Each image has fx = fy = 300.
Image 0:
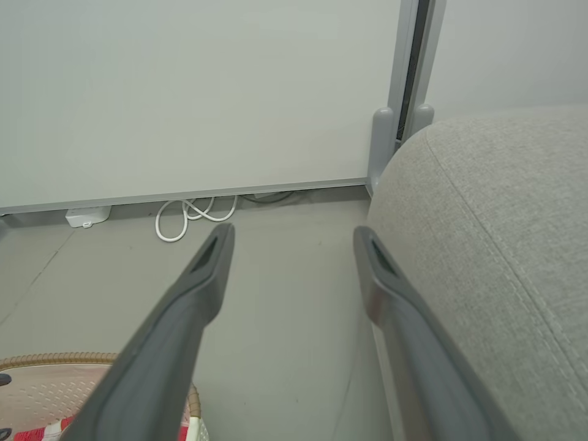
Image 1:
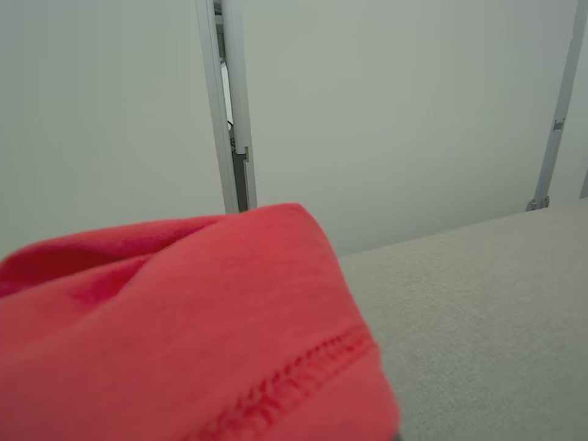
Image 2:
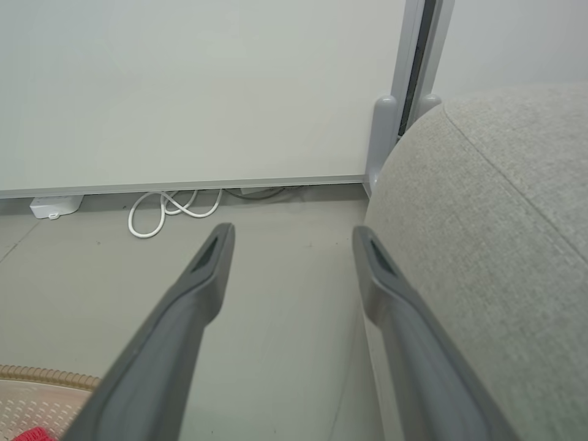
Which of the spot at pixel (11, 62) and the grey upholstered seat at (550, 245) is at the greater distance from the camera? Looks like the spot at pixel (11, 62).
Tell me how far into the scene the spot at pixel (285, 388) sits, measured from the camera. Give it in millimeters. About 387 mm.
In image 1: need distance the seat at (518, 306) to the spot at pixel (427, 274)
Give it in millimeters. Estimated: 108 mm.
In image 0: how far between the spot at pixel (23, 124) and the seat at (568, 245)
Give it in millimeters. Roughly 810 mm.
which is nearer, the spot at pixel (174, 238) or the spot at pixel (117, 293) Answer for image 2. The spot at pixel (117, 293) is closest.
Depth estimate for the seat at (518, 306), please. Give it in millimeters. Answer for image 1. I'd estimate 331 mm.
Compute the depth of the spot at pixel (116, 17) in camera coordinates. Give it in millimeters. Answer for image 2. Somewhere near 424 mm.
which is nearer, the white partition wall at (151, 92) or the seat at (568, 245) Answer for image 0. The closer one is the seat.
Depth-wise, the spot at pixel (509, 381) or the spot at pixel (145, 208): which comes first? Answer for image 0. Pretty sure it's the spot at pixel (509, 381).
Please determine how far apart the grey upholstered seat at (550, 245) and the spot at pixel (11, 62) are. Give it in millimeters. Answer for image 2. Straight line: 700 mm.
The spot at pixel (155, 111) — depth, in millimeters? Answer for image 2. 518 mm.
